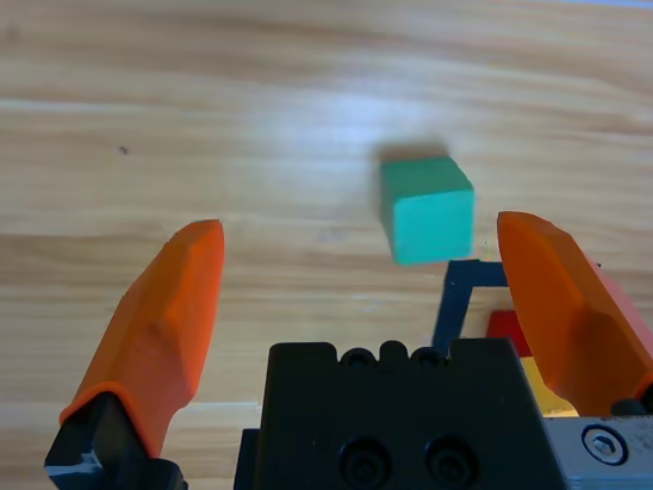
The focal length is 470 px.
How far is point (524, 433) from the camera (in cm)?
6.4
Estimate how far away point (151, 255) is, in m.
0.279
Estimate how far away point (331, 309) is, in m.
0.307
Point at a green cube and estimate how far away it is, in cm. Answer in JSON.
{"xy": [427, 194], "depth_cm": 22.7}
